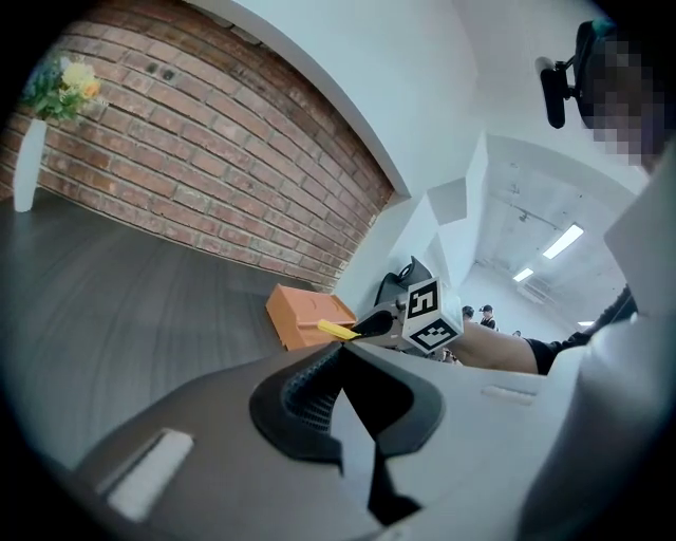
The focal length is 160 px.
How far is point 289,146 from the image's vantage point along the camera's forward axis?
1.487 feet

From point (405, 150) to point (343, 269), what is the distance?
67.6 cm

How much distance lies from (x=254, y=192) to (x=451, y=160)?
3.096 ft

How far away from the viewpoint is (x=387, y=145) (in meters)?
0.514

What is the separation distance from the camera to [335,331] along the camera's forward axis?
293 mm

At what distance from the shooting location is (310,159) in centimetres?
51.4

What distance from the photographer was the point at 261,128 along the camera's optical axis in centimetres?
37.3

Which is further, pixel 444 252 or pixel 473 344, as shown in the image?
pixel 444 252

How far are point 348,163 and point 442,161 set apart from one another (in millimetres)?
536

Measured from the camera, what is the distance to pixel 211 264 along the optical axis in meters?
0.420

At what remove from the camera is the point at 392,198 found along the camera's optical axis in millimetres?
836

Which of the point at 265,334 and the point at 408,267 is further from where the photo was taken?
the point at 408,267

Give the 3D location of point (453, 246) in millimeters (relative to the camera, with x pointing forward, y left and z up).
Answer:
(1598, -1320, 233)

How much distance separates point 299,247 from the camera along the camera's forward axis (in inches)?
26.61

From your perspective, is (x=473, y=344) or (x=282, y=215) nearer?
(x=473, y=344)

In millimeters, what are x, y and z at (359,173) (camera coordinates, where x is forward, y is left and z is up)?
(666, -97, 425)

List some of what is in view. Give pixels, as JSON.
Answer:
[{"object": "screwdriver", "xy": [340, 329]}, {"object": "orange box", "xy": [299, 311]}]

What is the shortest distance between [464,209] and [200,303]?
125.5cm
